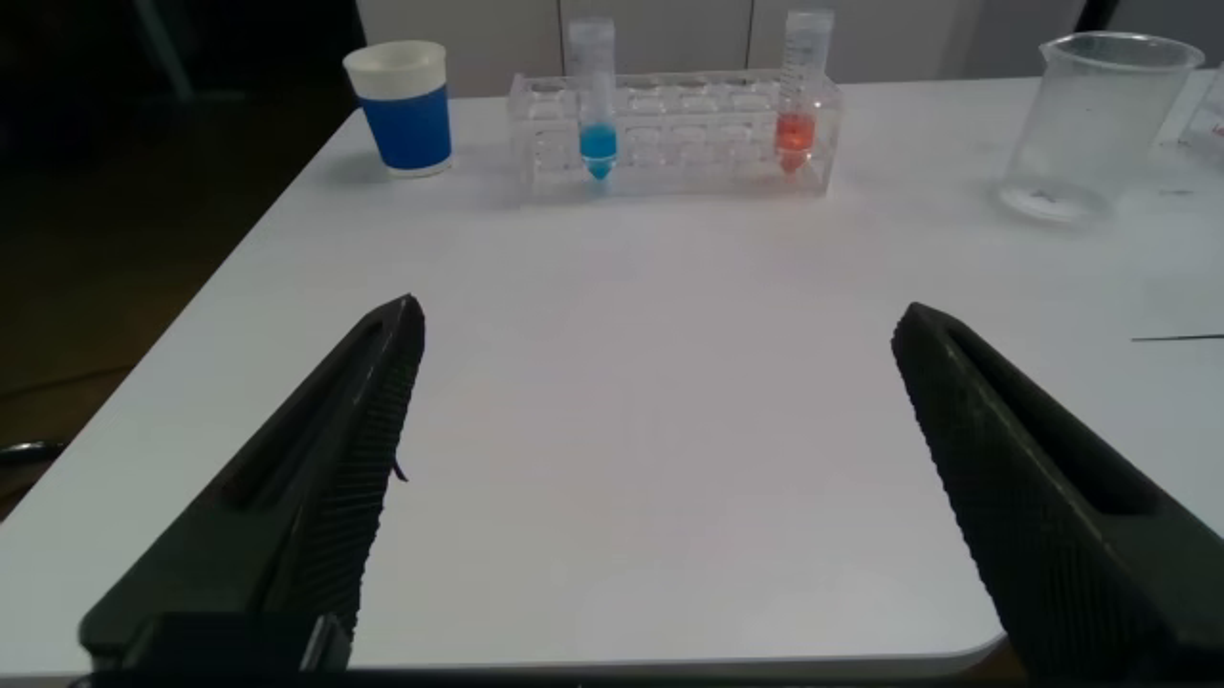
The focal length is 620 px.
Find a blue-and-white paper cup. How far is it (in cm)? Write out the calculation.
Location: (396, 92)
Edges: (393, 43), (401, 175)
Size in the image = √((401 - 393)² + (175 - 43)²) = 132 px
Actual size ≈ 10.5 cm
Depth = focal length · actual size / size in the image = 620 · 10.5 / 132 = 49.3 cm
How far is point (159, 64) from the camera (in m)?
3.04
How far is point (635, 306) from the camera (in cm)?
37.3
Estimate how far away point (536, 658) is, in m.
0.22
